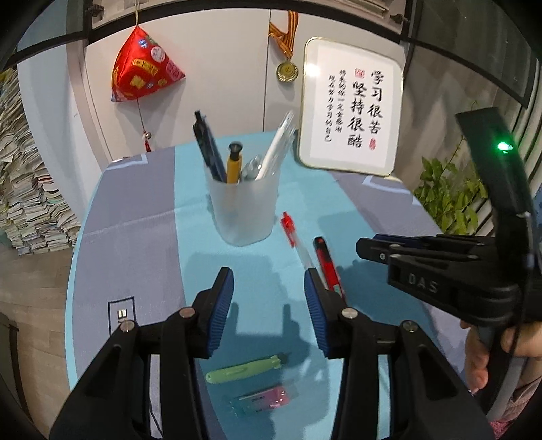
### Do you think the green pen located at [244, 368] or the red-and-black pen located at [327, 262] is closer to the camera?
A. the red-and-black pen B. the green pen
B

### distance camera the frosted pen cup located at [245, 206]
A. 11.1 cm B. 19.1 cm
B

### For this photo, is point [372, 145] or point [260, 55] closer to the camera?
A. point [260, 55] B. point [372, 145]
B

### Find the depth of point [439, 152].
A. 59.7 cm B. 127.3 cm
A

